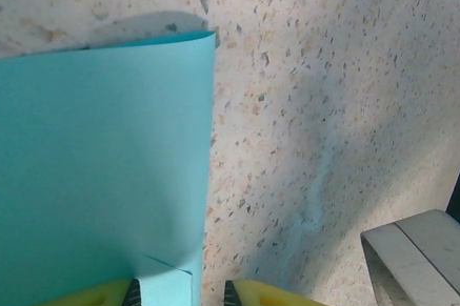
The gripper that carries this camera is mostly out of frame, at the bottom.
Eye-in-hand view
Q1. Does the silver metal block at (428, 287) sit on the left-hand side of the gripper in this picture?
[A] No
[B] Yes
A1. [A]

